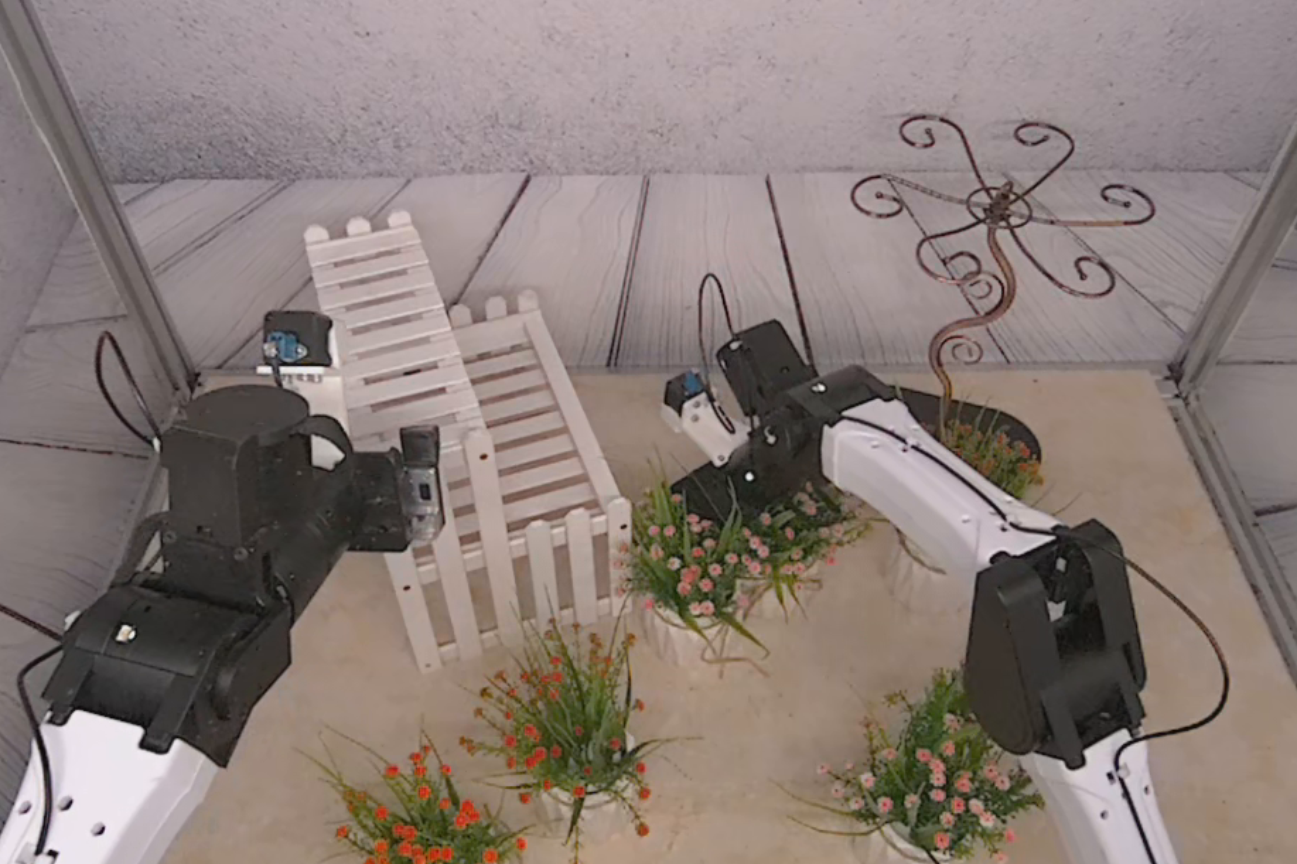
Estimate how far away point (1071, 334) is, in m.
1.242
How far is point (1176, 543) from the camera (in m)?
1.079
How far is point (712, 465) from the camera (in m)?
0.938
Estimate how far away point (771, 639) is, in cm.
100.6
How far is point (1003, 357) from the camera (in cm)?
126.6
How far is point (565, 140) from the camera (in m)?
1.053
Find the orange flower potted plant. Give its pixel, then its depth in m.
(423, 856), 0.722 m
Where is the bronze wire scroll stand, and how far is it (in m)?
(995, 211), 0.925 m
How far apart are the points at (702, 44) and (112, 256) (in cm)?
63.8
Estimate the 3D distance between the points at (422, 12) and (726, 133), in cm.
30.6
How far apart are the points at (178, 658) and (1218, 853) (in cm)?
82.8
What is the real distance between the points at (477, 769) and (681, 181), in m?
0.617
